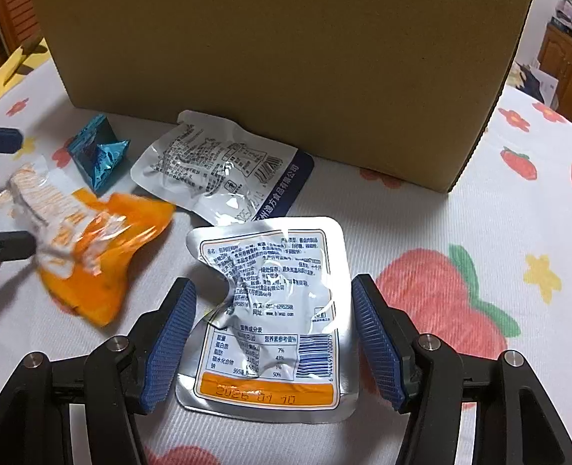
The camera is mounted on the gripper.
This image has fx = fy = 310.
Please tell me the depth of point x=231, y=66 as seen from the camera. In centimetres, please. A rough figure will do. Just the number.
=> 14
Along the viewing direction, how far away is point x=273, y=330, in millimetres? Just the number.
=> 106
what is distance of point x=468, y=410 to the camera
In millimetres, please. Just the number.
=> 94
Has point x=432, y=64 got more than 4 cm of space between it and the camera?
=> Yes.
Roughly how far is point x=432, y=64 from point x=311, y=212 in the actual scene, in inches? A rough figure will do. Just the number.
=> 4
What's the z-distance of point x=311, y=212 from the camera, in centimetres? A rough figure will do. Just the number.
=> 15
